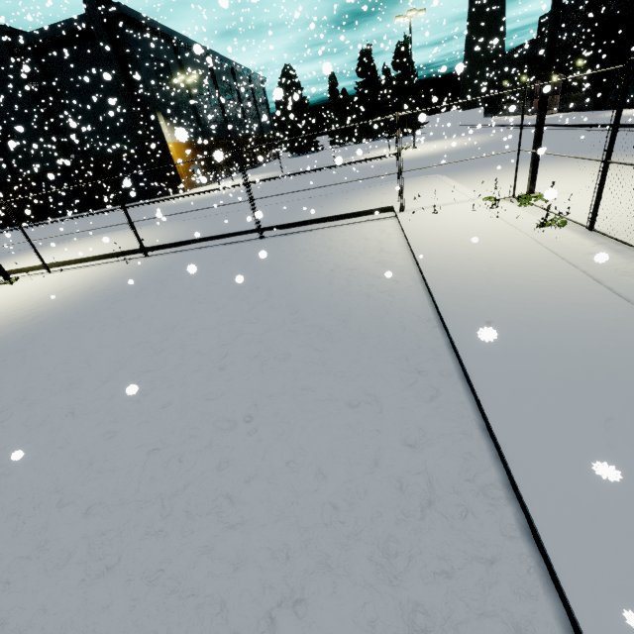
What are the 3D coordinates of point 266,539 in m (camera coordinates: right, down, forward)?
(-0.45, 1.99, 2.83)

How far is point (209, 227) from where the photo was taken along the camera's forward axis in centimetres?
1520

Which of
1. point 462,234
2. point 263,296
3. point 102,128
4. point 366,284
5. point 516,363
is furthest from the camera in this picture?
point 102,128

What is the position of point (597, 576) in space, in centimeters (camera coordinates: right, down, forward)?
(187, 173, 211)

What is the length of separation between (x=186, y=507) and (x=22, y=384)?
5.14 metres

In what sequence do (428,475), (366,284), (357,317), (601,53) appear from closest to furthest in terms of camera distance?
(428,475), (357,317), (366,284), (601,53)

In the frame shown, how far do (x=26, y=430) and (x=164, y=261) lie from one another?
323 inches

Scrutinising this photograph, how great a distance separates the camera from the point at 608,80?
28344 mm

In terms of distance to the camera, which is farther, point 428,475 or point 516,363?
point 516,363

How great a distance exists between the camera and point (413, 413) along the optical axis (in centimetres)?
372

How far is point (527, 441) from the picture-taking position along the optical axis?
300cm

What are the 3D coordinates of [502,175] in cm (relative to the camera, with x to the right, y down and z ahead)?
(825, -627, 1408)

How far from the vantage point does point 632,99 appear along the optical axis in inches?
1008

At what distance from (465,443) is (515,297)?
2.98 metres

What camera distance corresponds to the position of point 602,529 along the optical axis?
7.58ft

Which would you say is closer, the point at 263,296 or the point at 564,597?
the point at 564,597

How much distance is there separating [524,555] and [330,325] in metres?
3.97

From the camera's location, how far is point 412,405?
12.5 feet

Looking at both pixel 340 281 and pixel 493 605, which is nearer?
pixel 493 605

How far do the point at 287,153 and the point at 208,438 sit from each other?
86368mm

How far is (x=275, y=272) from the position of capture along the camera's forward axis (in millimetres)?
8609

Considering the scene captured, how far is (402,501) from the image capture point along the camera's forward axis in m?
2.88

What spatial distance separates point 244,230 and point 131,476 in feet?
36.2
